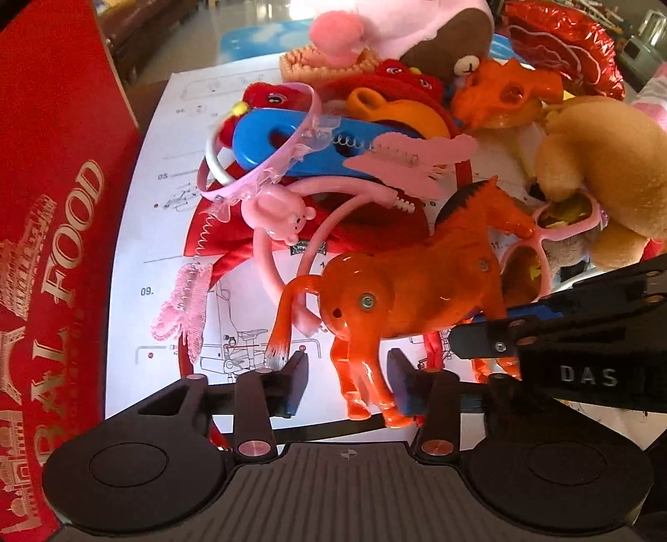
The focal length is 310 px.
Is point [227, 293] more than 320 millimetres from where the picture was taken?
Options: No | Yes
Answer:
No
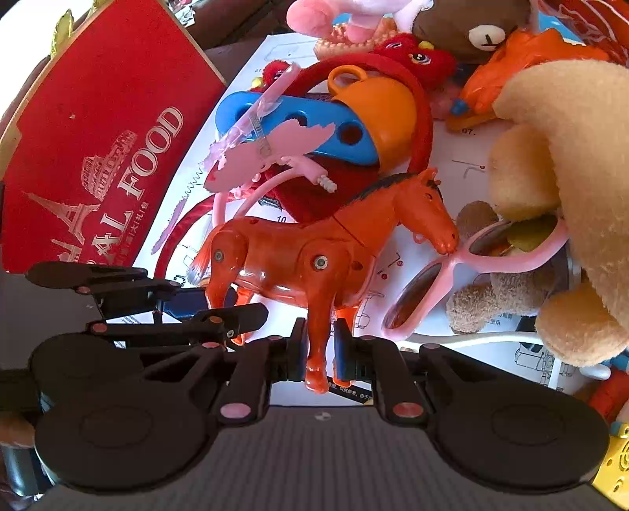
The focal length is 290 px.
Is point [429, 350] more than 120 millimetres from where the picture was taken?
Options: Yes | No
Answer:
No
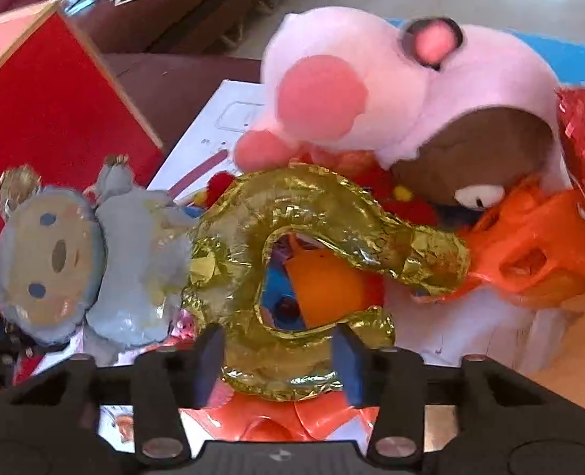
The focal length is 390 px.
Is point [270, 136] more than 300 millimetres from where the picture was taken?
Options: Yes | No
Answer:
No
